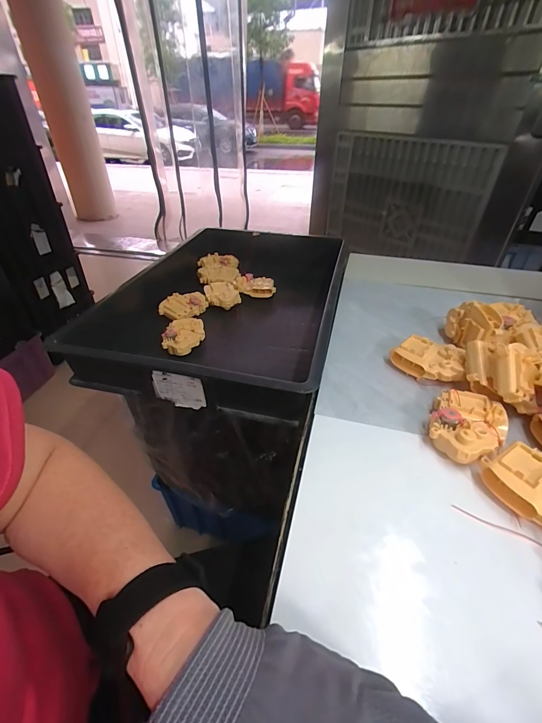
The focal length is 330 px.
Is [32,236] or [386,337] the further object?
[32,236]

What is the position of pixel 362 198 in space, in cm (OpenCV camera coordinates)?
(49.0, -87.3, 177.0)

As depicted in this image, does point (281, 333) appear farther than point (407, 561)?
Yes

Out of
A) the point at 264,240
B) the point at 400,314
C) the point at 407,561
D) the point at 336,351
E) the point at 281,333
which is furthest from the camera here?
the point at 264,240

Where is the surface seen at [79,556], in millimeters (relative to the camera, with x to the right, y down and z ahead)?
(-124, 126, 214)

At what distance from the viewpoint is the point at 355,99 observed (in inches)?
60.36

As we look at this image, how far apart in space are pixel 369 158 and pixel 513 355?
162.4cm

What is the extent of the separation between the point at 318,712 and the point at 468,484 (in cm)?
26.5

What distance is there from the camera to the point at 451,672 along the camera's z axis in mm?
231

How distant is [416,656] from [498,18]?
1.87 metres

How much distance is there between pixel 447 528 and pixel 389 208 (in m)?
1.70

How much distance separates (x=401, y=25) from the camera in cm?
136.2

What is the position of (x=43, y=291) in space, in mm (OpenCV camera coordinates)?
(-973, -298, 1416)

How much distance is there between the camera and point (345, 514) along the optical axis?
31.8 cm

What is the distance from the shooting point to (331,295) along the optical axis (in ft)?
2.00

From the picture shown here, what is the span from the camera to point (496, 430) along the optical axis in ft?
1.17

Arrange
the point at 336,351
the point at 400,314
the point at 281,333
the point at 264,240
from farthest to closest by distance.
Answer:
the point at 264,240
the point at 281,333
the point at 400,314
the point at 336,351

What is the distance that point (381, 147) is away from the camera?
1589 mm

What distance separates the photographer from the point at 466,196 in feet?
4.61

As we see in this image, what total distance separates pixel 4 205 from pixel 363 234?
5.376ft

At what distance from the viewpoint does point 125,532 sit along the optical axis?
0.22 m

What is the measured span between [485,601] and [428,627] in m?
0.05

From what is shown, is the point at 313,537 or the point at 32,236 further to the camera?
the point at 32,236
